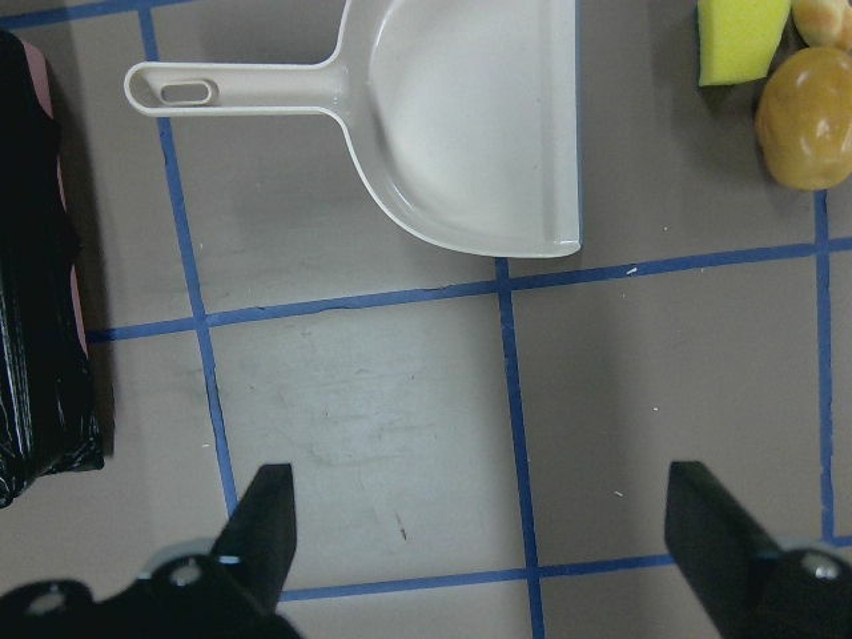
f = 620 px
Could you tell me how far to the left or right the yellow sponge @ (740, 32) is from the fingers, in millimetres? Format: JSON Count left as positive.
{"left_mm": -188}
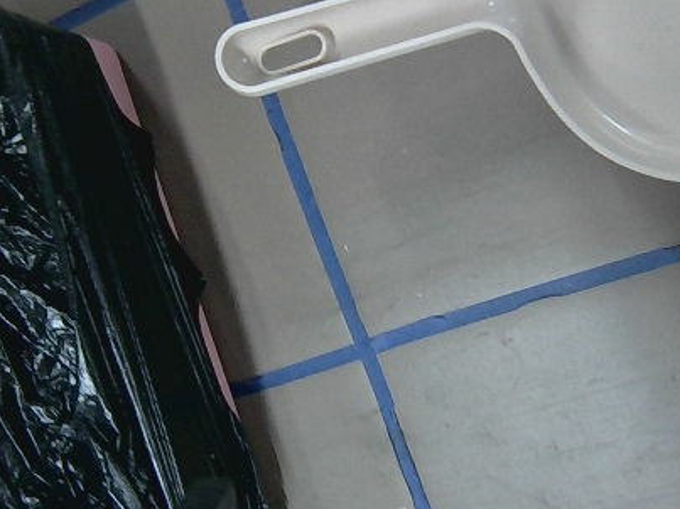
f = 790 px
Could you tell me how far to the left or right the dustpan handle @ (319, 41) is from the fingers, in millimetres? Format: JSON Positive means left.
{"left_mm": 59}
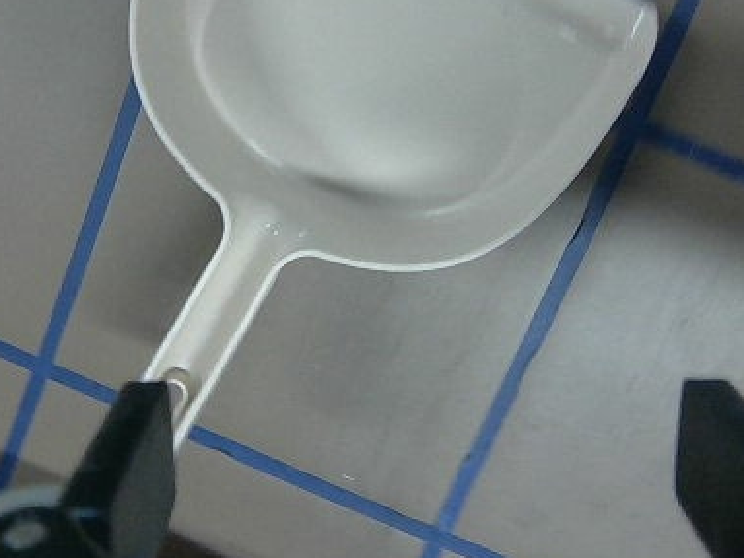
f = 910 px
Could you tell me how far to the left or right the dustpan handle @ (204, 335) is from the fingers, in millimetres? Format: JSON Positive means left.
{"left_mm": 85}
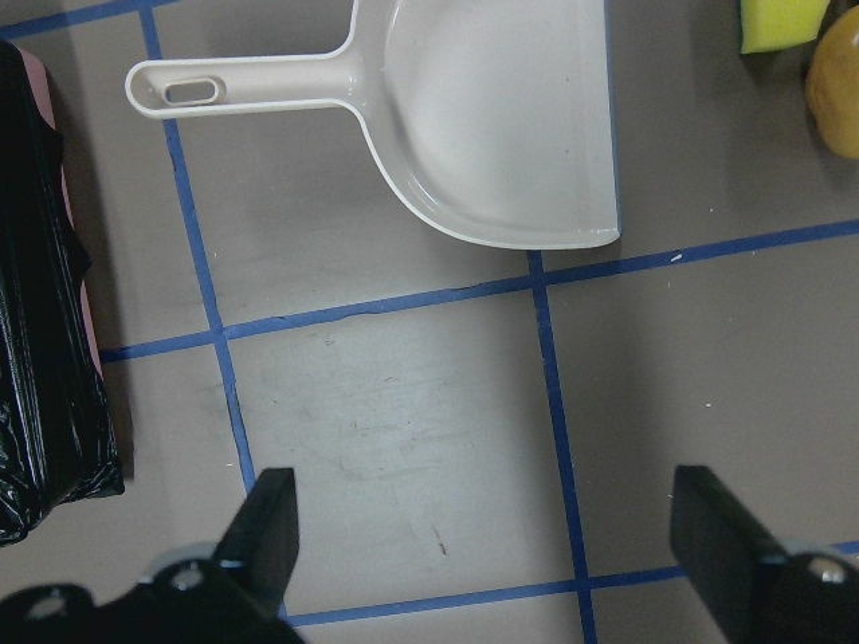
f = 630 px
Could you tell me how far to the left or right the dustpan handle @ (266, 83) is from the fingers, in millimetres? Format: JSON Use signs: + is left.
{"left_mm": 117}
